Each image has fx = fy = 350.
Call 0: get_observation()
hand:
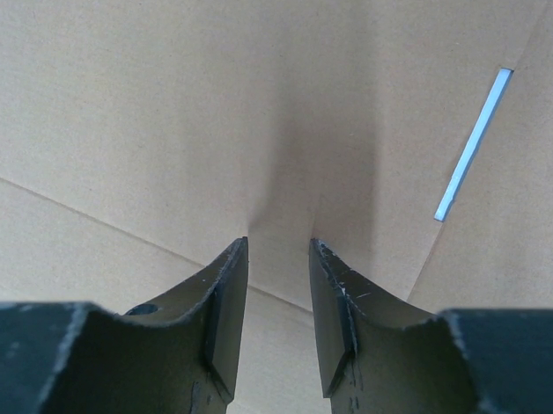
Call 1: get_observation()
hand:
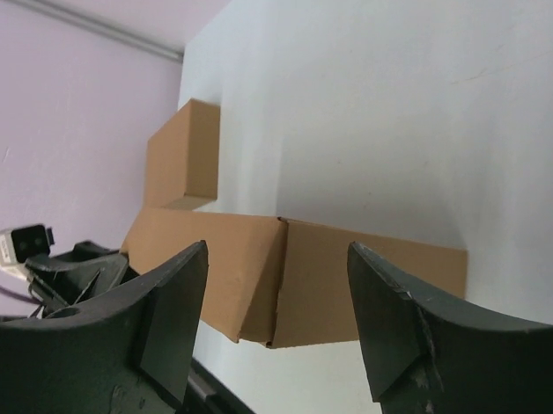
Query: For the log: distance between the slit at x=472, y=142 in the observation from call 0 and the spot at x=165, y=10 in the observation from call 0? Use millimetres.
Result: Just about 140mm.
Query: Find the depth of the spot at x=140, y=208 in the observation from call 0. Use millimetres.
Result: The camera is 173mm from the spot at x=140, y=208 in the observation from call 0.
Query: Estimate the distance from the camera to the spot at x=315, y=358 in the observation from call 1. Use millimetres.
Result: About 384mm from the camera.
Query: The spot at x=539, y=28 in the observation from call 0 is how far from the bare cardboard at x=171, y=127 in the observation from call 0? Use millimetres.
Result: Best guess: 148mm.
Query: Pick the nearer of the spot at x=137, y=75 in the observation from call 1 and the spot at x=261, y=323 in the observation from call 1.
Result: The spot at x=261, y=323 in the observation from call 1, I think.
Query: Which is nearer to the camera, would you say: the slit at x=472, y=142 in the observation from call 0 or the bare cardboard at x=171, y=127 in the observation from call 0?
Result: The slit is closer.
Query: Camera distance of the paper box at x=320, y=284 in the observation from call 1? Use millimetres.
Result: Depth: 183mm.
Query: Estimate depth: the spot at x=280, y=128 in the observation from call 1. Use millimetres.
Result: The depth is 498mm.
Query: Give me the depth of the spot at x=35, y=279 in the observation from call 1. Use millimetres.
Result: Close to 380mm.
